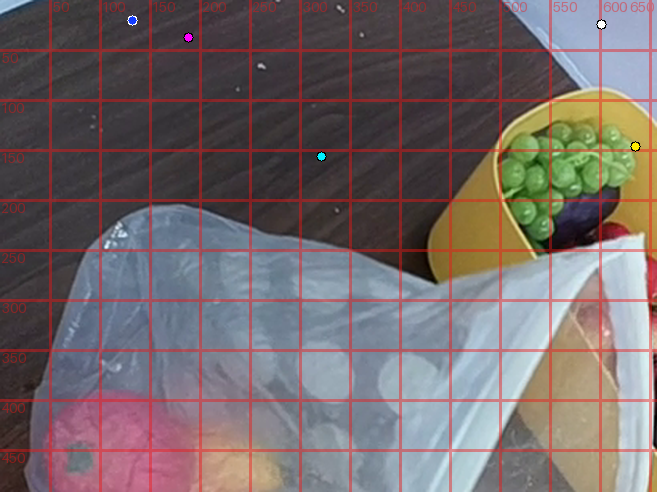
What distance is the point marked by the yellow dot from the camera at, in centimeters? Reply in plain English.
Depth: 38.4 centimetres.
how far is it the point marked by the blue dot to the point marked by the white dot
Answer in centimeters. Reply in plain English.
Just about 49.2 centimetres.
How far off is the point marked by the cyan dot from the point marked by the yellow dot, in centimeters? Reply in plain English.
Just about 25.3 centimetres.
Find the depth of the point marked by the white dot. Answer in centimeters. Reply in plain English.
I'd estimate 53.0 centimetres.
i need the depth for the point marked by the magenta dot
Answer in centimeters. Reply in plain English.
It's about 40.3 centimetres away.
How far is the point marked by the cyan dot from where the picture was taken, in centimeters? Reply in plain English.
I'd say 39.5 centimetres.
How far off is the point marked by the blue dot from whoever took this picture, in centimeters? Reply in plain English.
39.5 centimetres from the camera.
